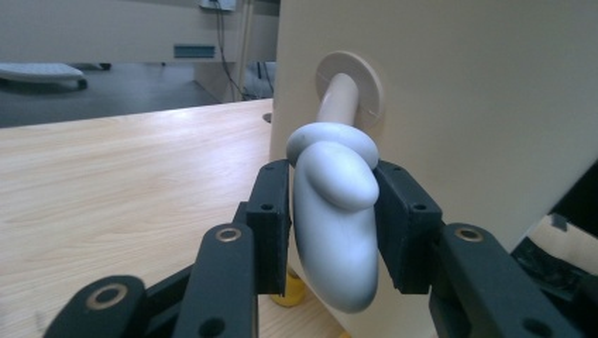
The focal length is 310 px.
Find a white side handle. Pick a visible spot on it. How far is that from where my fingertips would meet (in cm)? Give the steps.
Where the fingertips would meet: pixel (325, 189), depth ≈ 11.4 cm
White side handle: pixel (336, 211), depth ≈ 8.1 cm
Ahead = object depth - fingertip depth = 8.1 - 11.4 = -3.3 cm
Right of the fingertips ≈ 0.0 cm
Down from the fingertips ≈ 0.4 cm
Total distance = sqrt(ahead^2 + right^2 + down^2) = sqrt((-3.3)^2 + 0.0^2 + 0.4^2) = 3.3 cm
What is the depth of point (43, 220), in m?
0.29
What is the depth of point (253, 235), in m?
0.07
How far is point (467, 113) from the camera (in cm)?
11.7
